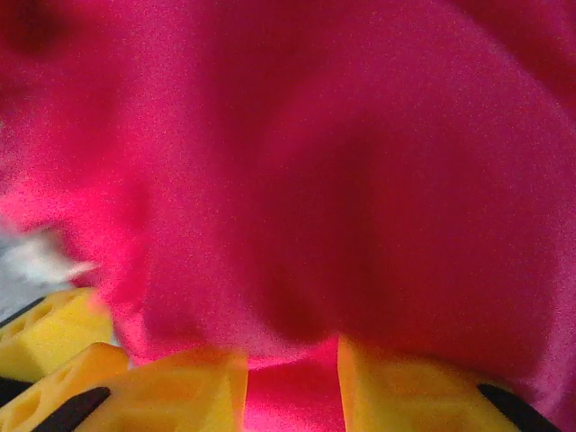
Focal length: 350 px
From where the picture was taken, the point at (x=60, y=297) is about 16.8 centimeters away.
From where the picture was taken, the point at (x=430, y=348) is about 7.9 centimeters away.
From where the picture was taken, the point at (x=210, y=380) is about 6.7 centimeters away.
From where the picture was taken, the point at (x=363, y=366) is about 7.1 centimeters away.
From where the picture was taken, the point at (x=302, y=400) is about 10.0 centimeters away.
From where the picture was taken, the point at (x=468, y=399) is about 5.9 centimeters away.
